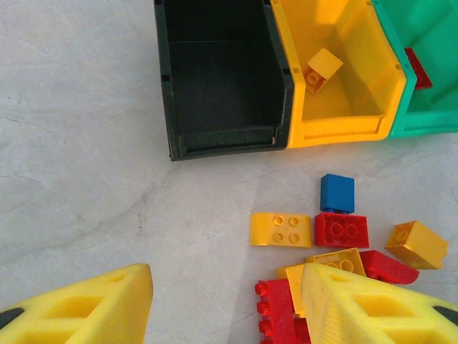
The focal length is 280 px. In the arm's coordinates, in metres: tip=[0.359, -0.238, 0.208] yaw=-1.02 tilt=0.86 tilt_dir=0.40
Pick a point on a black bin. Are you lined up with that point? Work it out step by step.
Black bin: pixel (226, 80)
Spot straight below the gripper: (192, 286)
Error right in the picture ≈ 0.031 m
Error up in the picture ≈ 0.231 m
Picture right, in the arm's axes = (cos(yaw), sin(yaw)) = (cos(-1.02), sin(-1.02)) = (0.523, -0.852)
Picture up, in the arm's axes = (-sin(yaw), cos(yaw)) = (0.852, 0.523)
Move = error right × picture right + error up × picture up = 0.031 × (0.523, -0.852) + 0.231 × (0.852, 0.523) = (0.213, 0.094) m
Target = tip + move = (0.359, -0.238) + (0.213, 0.094) = (0.572, -0.144) m
Length of the move = √(0.213² + 0.094²) = 0.233 m
Lined up (within 0.02 m)? 0.233 ≥ 0.02, so no
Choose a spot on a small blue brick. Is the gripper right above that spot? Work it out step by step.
Small blue brick: pixel (338, 188)
Spot straight below the gripper: (192, 286)
Error right in the picture ≈ 0.149 m
Error up in the picture ≈ 0.096 m
Picture right, in the arm's axes = (cos(yaw), sin(yaw)) = (cos(-1.02), sin(-1.02)) = (0.523, -0.852)
Picture up, in the arm's axes = (-sin(yaw), cos(yaw)) = (0.852, 0.523)
Move = error right × picture right + error up × picture up = 0.149 × (0.523, -0.852) + 0.096 × (0.852, 0.523) = (0.160, -0.077) m
Target = tip + move = (0.359, -0.238) + (0.160, -0.077) = (0.519, -0.315) m
Length of the move = √(0.160² + (-0.077)²) = 0.178 m
Lined up (within 0.02 m)? 0.178 ≥ 0.02, so no
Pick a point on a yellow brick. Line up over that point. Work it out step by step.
Yellow brick: pixel (416, 245)
Spot straight below the gripper: (192, 286)
Error right in the picture ≈ 0.215 m
Error up in the picture ≈ 0.035 m
Picture right, in the arm's axes = (cos(yaw), sin(yaw)) = (cos(-1.02), sin(-1.02)) = (0.523, -0.852)
Picture up, in the arm's axes = (-sin(yaw), cos(yaw)) = (0.852, 0.523)
Move = error right × picture right + error up × picture up = 0.215 × (0.523, -0.852) + 0.035 × (0.852, 0.523) = (0.142, -0.165) m
Target = tip + move = (0.359, -0.238) + (0.142, -0.165) = (0.501, -0.403) m
Length of the move = √(0.142² + (-0.165)²) = 0.218 m
Lined up to begin with (within 0.02 m)? 0.218 ≥ 0.02, so no
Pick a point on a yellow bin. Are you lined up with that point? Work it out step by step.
Yellow bin: pixel (353, 107)
Spot straight below the gripper: (192, 286)
Error right in the picture ≈ 0.188 m
Error up in the picture ≈ 0.203 m
Picture right, in the arm's axes = (cos(yaw), sin(yaw)) = (cos(-1.02), sin(-1.02)) = (0.523, -0.852)
Picture up, in the arm's axes = (-sin(yaw), cos(yaw)) = (0.852, 0.523)
Move = error right × picture right + error up × picture up = 0.188 × (0.523, -0.852) + 0.203 × (0.852, 0.523) = (0.271, -0.054) m
Target = tip + move = (0.359, -0.238) + (0.271, -0.054) = (0.630, -0.292) m
Length of the move = √(0.271² + (-0.054)²) = 0.276 m
Lined up (within 0.02 m)? 0.276 ≥ 0.02, so no
